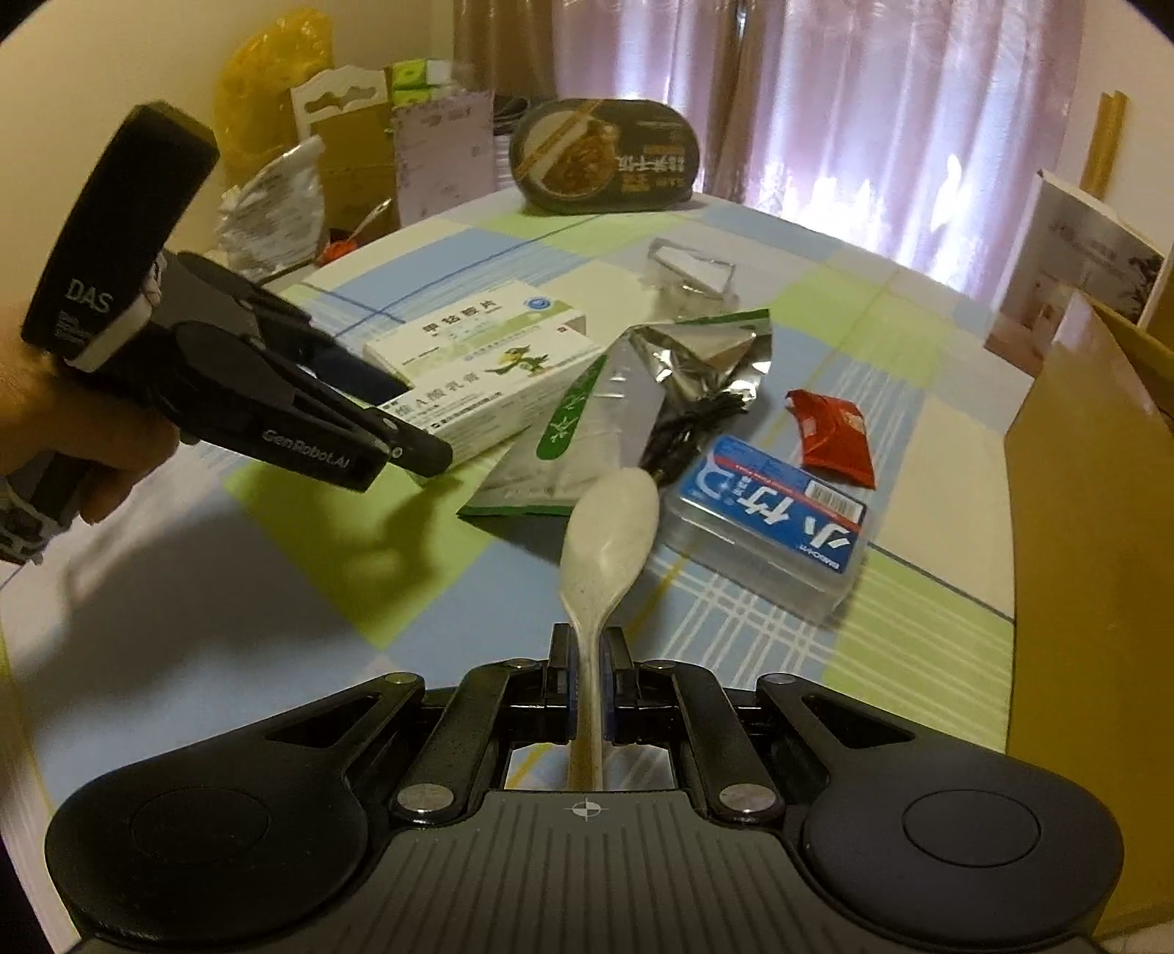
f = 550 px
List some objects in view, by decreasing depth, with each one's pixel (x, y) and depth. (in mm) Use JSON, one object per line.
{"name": "brown cardboard box", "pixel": [357, 164], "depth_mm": 953}
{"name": "clear plastic wrapper", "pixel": [273, 224], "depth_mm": 904}
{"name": "black oval food container", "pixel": [567, 155], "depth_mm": 477}
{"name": "clear plastic wrapper", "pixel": [690, 283], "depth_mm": 353}
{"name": "red snack packet", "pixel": [833, 431], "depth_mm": 269}
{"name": "silver green foil pouch", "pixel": [653, 378], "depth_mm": 251}
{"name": "clear plastic box", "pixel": [778, 530], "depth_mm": 207}

